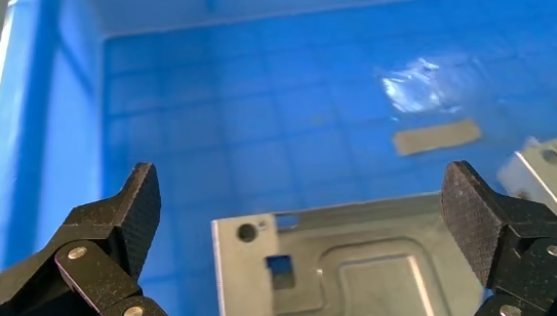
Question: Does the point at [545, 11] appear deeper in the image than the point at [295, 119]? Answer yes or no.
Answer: yes

